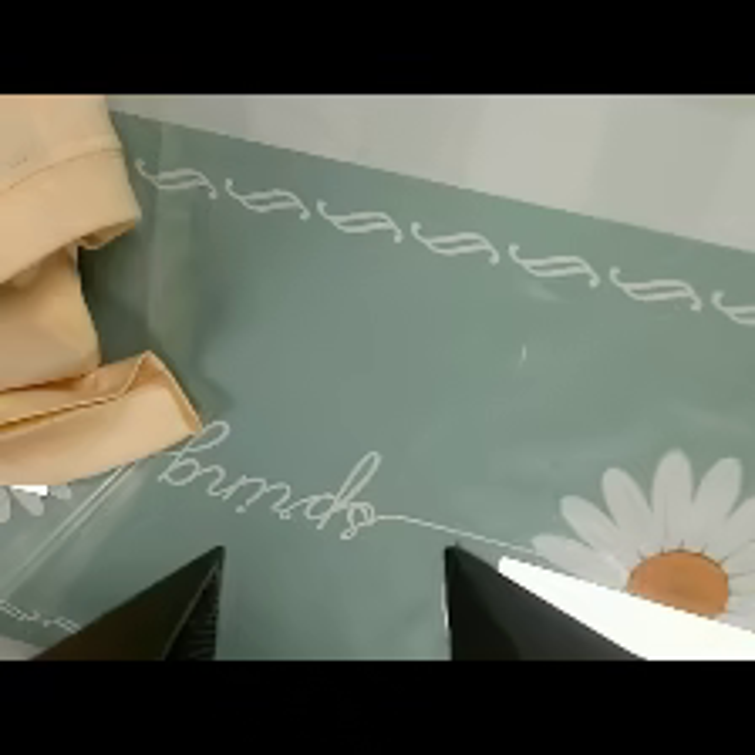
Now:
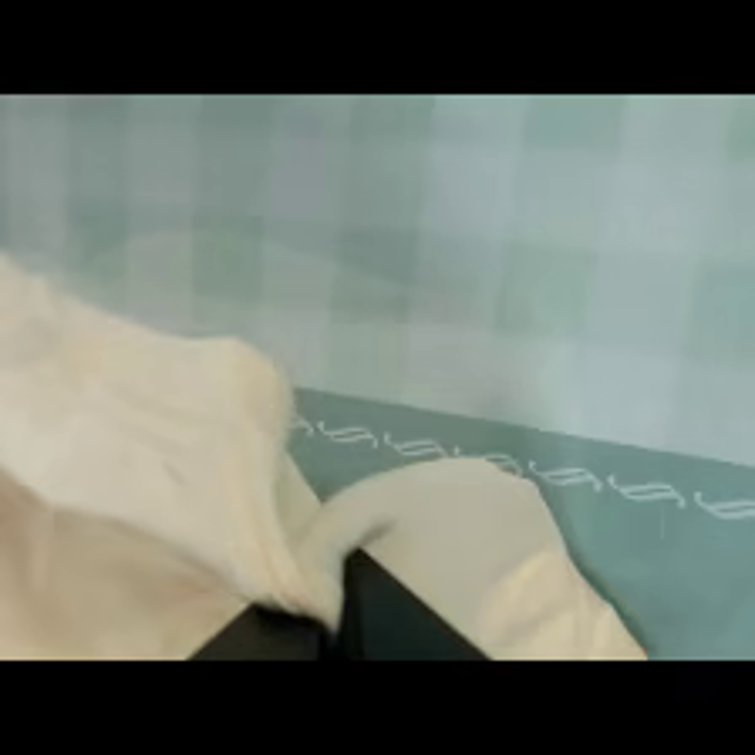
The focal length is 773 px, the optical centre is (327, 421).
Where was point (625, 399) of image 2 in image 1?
[545, 164]
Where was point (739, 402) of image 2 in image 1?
[686, 173]
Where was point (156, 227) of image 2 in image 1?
out of view
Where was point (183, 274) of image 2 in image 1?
out of view
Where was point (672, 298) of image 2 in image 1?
out of view
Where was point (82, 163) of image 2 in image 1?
out of view
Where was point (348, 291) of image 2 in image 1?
out of view
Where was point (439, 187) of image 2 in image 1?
out of view
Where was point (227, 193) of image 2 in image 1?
out of view
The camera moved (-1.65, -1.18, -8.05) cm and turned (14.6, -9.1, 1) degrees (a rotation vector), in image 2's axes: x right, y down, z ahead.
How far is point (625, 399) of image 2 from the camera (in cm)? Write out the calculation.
In image 1: (545, 164)
Lens distortion: small
With the camera's turn undone = (545, 164) rotated by (-14.6, 9.1, -1) degrees = (667, 357)
Shift in x = 667 − 625 = 42 px
Pixels from centre = 667 − 327 = 340 px
Depth = (focal length × move right − pixels from centre × move ahead) ÷ shift = (773 × (-1.65) − 340 × (-8.05)) ÷ 42 = (-1275.45 − (-2737)) ÷ 42 = 1461.55 ÷ 42 = 34.8 cm
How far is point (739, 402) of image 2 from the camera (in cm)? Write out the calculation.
In image 1: (686, 173)
Lens distortion: small
With the camera's turn undone = (686, 173) rotated by (-14.6, 9.1, -1) degrees = (822, 358)
Shift in x = 822 − 739 = 83 px
Pixels from centre = 822 − 327 = 495 px
Depth = (focal length × move right − pixels from centre × move ahead) ÷ shift = (773 × (-1.65) − 495 × (-8.05)) ÷ 83 = (-1275.45 − (-3984.75)) ÷ 83 = 2709.3 ÷ 83 = 32.6 cm
